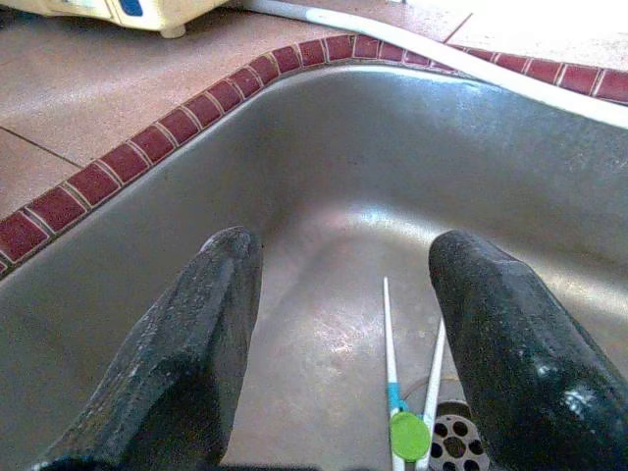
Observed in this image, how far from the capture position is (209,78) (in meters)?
0.259

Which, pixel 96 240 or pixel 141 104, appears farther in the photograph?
pixel 141 104

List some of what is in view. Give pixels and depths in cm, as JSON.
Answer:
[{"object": "chopsticks", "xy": [391, 368], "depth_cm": 27.4}, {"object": "drain", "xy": [460, 443], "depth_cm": 24.6}]

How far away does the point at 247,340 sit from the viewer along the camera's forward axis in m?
0.084

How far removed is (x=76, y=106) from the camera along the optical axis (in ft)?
0.806

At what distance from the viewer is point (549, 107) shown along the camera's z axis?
216 millimetres

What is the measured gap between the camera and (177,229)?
241mm

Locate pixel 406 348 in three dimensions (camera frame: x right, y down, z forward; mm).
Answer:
(69, 86, 282)

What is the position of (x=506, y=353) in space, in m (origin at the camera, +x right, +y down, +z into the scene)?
(0.031, 0.020, 0.062)

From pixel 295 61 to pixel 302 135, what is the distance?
2.05 inches

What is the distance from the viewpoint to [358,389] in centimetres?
26.8

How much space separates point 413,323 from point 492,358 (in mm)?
238

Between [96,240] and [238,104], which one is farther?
[238,104]

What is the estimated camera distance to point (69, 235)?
0.188 meters

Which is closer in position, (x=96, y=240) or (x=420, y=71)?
(x=96, y=240)

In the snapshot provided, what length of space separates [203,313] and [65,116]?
0.766ft

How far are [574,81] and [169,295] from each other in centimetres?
25.4

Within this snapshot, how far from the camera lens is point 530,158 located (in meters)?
0.238
